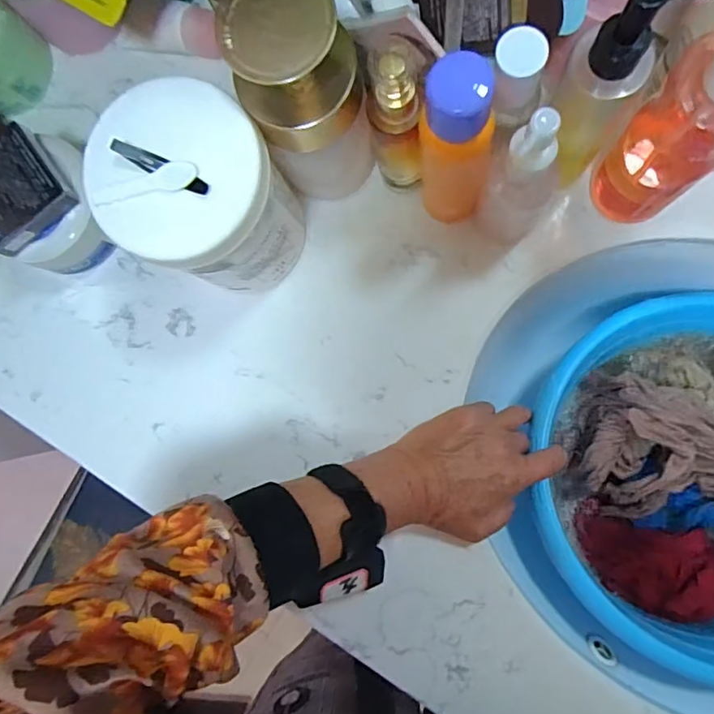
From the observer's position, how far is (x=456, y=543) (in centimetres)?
42.4

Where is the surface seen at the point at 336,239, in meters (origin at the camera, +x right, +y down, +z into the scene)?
(-0.017, -0.096, 0.444)

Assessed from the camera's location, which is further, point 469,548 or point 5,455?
point 5,455

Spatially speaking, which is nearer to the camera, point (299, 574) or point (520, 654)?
point (299, 574)

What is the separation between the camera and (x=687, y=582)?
18.10 inches

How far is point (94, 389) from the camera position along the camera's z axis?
1.563ft

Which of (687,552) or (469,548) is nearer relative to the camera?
(469,548)

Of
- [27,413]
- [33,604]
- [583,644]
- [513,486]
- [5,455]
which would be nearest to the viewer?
[33,604]

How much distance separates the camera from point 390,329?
0.442 metres

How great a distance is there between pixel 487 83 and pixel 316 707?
519mm

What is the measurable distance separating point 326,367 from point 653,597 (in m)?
0.358

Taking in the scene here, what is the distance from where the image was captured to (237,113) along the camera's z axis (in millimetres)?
317

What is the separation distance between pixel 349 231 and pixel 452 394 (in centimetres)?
15.8

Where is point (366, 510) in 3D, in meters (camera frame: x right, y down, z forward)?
(0.006, 0.101, 0.348)

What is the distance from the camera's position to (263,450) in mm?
450

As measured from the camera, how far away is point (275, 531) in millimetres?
329

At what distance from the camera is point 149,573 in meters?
0.258

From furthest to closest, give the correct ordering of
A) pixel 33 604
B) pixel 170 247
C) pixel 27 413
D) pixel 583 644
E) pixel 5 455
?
1. pixel 5 455
2. pixel 27 413
3. pixel 583 644
4. pixel 170 247
5. pixel 33 604

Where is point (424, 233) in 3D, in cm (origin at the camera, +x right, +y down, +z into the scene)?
(5.6, -10.1, 44.1)

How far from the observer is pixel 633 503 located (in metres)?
0.481

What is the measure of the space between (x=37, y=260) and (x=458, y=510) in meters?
0.389

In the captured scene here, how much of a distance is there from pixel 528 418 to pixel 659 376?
0.530 feet

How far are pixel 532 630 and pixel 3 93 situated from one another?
0.621m
